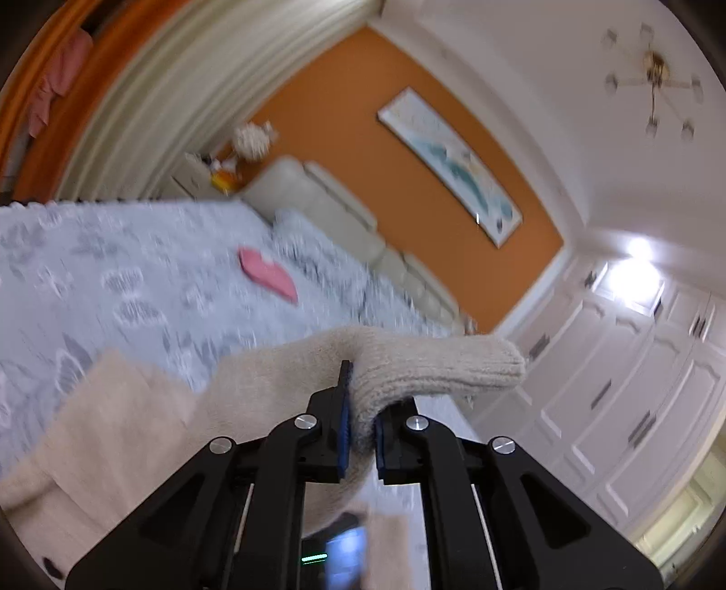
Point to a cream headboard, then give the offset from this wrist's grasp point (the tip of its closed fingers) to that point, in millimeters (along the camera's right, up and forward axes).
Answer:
(336, 213), offset (-162, 542, 1549)

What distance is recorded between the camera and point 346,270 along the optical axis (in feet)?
4.845

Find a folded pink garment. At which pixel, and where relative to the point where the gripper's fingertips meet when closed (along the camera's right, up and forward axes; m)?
(268, 274), offset (-0.293, 0.098, 0.709)

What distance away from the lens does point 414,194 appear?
1964 millimetres

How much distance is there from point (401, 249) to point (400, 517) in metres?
1.839

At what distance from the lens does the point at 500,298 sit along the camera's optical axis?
2273mm

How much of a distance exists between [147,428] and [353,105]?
86.77 inches

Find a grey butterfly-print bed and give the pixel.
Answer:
[91,282]

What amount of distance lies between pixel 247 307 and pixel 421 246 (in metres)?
1.641

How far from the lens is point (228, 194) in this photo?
4.896 ft

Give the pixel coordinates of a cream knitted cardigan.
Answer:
(113, 430)

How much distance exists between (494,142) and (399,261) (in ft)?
4.453

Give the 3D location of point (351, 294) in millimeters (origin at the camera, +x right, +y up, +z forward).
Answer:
(-55, 1, 1423)

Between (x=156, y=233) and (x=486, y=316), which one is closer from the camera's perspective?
(x=156, y=233)

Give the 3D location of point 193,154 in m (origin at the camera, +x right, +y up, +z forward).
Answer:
(-1.138, 0.943, 1.460)

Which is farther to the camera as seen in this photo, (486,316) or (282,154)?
(486,316)

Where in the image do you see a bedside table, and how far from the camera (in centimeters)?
(204, 174), 141.7 centimeters

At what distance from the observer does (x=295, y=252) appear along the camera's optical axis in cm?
132.0

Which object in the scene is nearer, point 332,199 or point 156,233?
point 156,233

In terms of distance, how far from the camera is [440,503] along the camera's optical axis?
0.046 metres

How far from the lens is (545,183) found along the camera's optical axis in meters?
1.953

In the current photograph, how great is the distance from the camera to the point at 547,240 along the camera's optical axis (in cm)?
217.0
